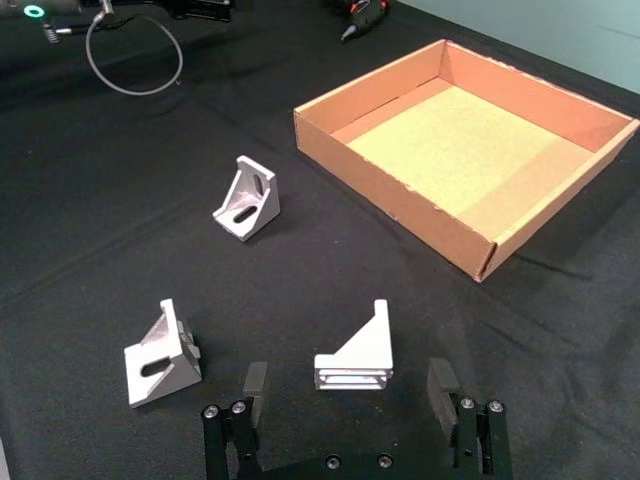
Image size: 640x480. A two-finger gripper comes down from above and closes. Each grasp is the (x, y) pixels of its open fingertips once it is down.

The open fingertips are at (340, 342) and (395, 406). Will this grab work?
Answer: Yes

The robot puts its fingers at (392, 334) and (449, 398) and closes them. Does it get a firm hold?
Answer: No

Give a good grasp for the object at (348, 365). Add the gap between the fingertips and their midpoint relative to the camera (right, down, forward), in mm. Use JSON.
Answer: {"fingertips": [[296, 403], [401, 320]], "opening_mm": 78, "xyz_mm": [18, 66, 219]}

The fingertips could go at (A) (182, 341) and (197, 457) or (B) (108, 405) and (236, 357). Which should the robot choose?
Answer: B

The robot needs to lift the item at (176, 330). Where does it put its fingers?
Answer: [[155, 301], [195, 422]]

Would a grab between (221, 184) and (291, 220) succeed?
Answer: Yes

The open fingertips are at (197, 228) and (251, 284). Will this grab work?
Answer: No

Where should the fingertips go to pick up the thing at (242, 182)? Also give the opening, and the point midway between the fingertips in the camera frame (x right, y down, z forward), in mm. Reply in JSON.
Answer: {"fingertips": [[226, 179], [283, 229]], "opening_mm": 73, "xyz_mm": [-51, -29, 302]}

